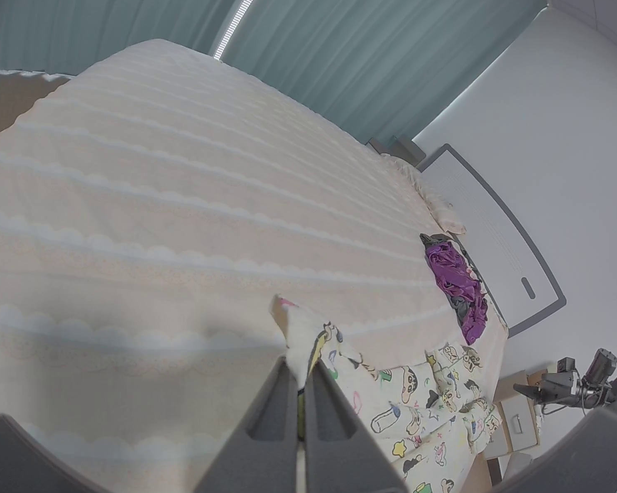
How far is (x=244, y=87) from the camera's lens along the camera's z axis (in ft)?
2.093

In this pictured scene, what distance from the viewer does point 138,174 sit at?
7.83 inches

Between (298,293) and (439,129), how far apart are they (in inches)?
83.81

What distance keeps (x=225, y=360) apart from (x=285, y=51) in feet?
4.956

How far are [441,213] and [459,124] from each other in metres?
1.019

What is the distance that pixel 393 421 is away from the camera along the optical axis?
0.164m

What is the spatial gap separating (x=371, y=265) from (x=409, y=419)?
10.45 inches

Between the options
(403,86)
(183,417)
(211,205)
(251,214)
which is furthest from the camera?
(403,86)

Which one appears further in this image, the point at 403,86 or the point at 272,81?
the point at 403,86

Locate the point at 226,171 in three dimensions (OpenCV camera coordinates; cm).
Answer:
(-12.3, -11.3, 30.0)

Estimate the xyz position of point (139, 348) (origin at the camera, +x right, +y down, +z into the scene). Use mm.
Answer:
(-121, 74, 120)

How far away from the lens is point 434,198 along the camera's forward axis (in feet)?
4.155

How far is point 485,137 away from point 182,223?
2077 millimetres

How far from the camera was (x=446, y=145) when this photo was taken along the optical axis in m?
1.557

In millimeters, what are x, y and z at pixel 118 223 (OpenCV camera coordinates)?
(-176, -21, 158)

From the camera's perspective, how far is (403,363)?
28.9 cm

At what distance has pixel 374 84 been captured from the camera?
52.09 inches

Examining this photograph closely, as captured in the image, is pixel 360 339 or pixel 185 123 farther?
pixel 185 123

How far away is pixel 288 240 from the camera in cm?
29.3

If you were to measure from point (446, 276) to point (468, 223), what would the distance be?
3.675 ft

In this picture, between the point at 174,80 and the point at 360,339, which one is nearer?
the point at 360,339

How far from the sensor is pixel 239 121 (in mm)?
432

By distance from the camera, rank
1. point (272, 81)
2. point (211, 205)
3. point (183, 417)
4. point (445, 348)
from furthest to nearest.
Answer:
point (272, 81) → point (445, 348) → point (211, 205) → point (183, 417)
